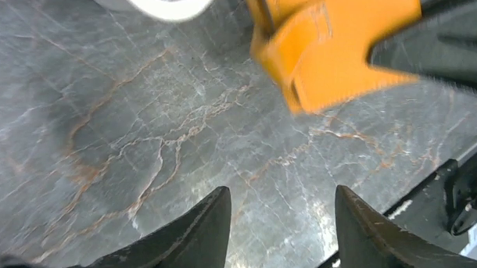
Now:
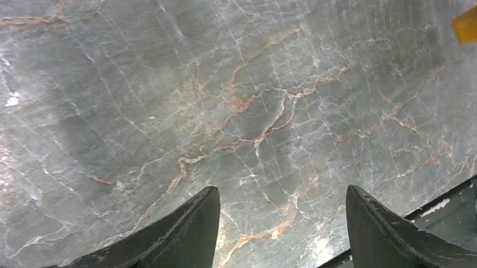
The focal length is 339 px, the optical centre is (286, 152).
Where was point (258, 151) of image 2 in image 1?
[136, 221]
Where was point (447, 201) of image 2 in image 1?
[409, 203]
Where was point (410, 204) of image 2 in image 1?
hidden
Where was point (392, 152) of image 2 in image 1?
[330, 171]
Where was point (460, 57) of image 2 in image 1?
hidden
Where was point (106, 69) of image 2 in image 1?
out of view
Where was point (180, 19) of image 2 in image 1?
out of view
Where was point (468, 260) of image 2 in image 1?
on the gripper
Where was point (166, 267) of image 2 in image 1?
on the gripper
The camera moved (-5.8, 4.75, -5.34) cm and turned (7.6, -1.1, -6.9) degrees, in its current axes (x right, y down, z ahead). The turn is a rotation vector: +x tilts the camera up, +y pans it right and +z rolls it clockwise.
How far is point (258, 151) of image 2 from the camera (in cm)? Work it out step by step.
In image 1: (136, 221)
Lens distortion: small
Without the rotation = (136, 221) rotated by (-7.6, 1.1, 6.9) degrees = (129, 250)
Parallax in x = 129 − 258 = -129 px
Pixels from centre = 129 − 286 = -157 px
Depth = (focal length × move right − pixels from centre × move ahead) ÷ parallax = (339 × (-5.8) − (-157) × (-5.34)) ÷ (-129) = (-1966.2 − 838.38) ÷ (-129) = -2804.58 ÷ (-129) = 21.7 cm
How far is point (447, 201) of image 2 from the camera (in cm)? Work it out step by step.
In image 1: (409, 203)
Lens distortion: small
Without the rotation = (409, 203) rotated by (-7.6, 1.1, 6.9) degrees = (410, 266)
Parallax in y = 266 − 201 = 65 px
Pixels from centre = 266 − 152 = 114 px
Depth = (focal length × move down − pixels from centre × move ahead) ÷ parallax = (339 × 4.75 − 114 × (-5.34)) ÷ 65 = (1610.25 − (-608.76)) ÷ 65 = 2219.01 ÷ 65 = 34.1 cm
